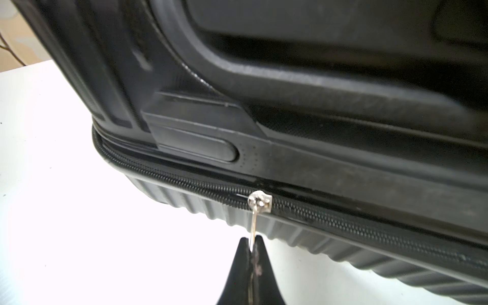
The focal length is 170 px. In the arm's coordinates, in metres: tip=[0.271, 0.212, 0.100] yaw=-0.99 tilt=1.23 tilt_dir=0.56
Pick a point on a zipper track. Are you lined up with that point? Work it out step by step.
Zipper track: at (287, 208)
Spot straight below the gripper: (241, 280)
Offset right in the image ≈ 0.021 m
Offset up in the image ≈ 0.012 m
Image right, in the arm's axes = (cos(yaw), sin(yaw)) = (cos(-0.99), sin(-0.99)) = (0.549, -0.836)
Image up, in the arm's axes = (-sin(yaw), cos(yaw)) = (0.836, 0.549)
Move = offset right × image right + offset up × image up = 0.021 × (0.549, -0.836) + 0.012 × (0.836, 0.549) = (0.022, -0.011) m
New position = tip + move = (0.271, 0.212) + (0.022, -0.011) = (0.293, 0.201) m
Length of the move = √(0.022² + (-0.011)²) = 0.025 m
Lined up (within 0.02 m)? 0.025 ≥ 0.02, so no
